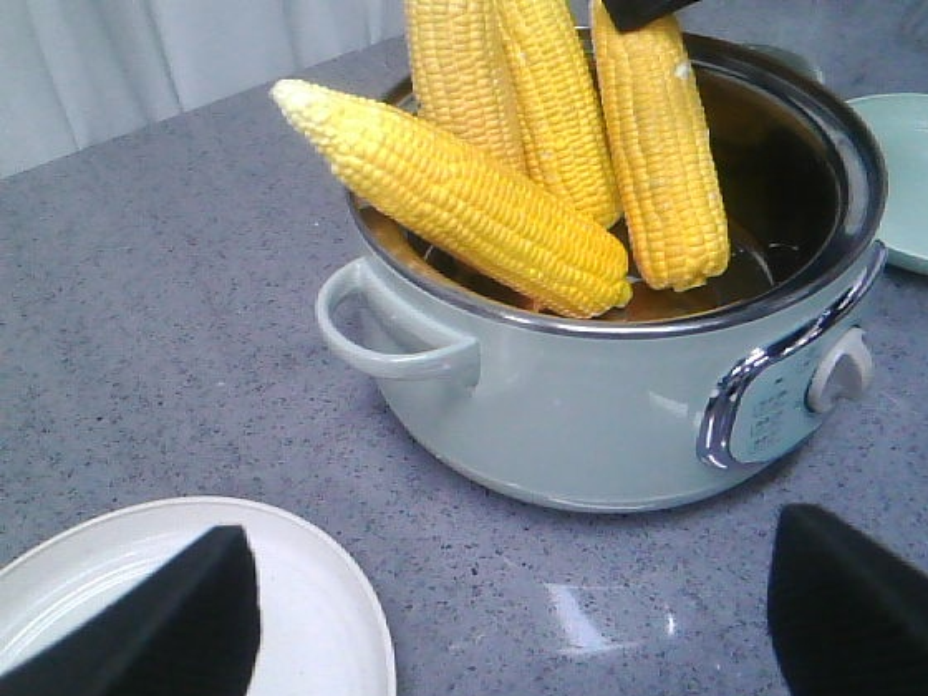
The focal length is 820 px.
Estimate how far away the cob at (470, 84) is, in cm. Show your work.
True size ~ 4.5 cm
Edge pixels: (416, 93), (509, 78)
Size in the image = sqrt((509 - 416)**2 + (93 - 78)**2) = 94 px
Depth = focal length * true size / size in the image = 820 * 4.5 / 94 = 39.3 cm
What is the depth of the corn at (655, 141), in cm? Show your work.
True size ~ 4.3 cm
Edge pixels: (612, 150), (706, 131)
Size in the image = sqrt((706 - 612)**2 + (150 - 131)**2) = 96 px
Depth = focal length * true size / size in the image = 820 * 4.3 / 96 = 36.7 cm
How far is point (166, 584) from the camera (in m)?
0.093
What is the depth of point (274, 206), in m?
0.583
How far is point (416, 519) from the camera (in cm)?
40.0
